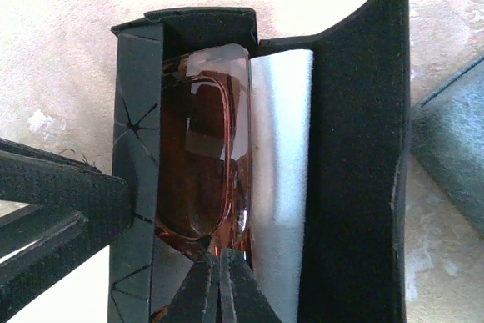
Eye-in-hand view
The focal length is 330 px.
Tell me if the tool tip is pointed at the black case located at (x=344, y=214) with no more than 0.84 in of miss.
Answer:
no
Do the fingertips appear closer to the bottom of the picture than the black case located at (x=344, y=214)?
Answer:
yes
